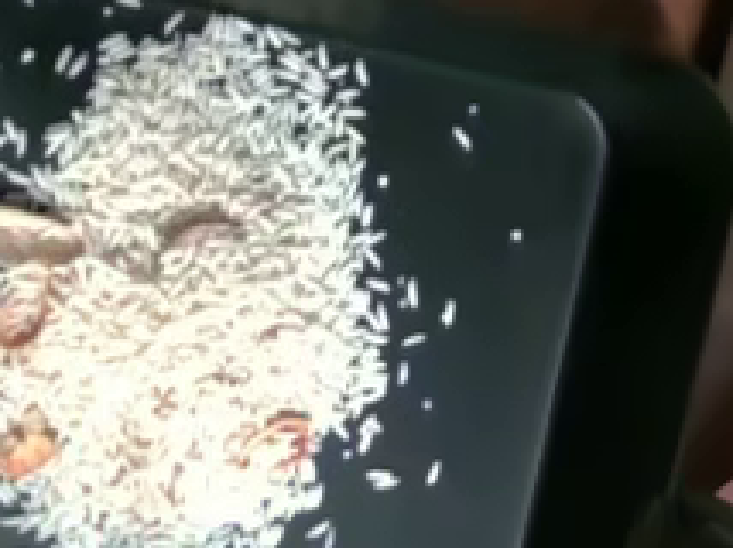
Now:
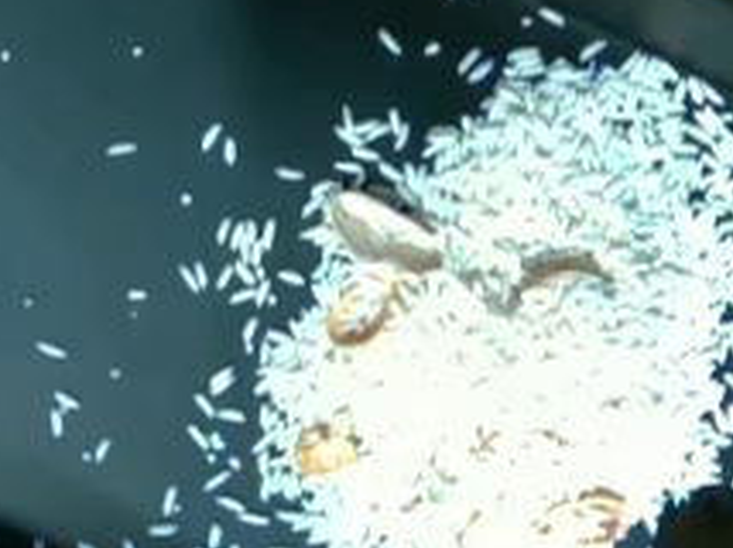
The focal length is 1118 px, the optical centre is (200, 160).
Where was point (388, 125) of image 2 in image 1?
[6, 135]
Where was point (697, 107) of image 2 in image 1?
[279, 52]
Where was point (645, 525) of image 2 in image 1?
[336, 433]
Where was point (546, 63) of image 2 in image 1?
[135, 44]
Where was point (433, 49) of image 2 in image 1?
[28, 56]
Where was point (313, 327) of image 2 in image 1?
out of view
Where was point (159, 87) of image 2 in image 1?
out of view
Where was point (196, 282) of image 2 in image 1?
out of view
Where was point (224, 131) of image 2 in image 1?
out of view
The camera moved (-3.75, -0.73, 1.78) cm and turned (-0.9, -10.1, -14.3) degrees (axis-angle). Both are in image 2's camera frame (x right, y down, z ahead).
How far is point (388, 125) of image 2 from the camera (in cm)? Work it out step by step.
In image 1: (6, 135)
Lens distortion: small
Corrected for the turn = (6, 135) rotated by (0.9, 10.1, 14.3) degrees = (217, 96)
Parallax in x = 217 - 388 = -171 px
Pixels from centre = 217 - 200 = 17 px
Depth = (focal length × move right - pixels from centre × move ahead) / parallax = (1118 × (-3.75) - 17 × 1.78) / (-171) = (-4192.5 - 30.26) / (-171) = -4222.76 / (-171) = 24.7 cm
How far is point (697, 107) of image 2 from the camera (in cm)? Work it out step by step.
In image 1: (279, 52)
Lens distortion: small
Corrected for the turn = (279, 52) rotated by (0.9, 10.1, 14.3) degrees = (508, 79)
Parallax in x = 508 - 697 = -189 px
Pixels from centre = 508 - 200 = 308 px
Depth = (focal length × move right - pixels from centre × move ahead) / parallax = (1118 × (-3.75) - 308 × 1.78) / (-189) = (-4192.5 - 548.24) / (-189) = -4740.74 / (-189) = 25.1 cm
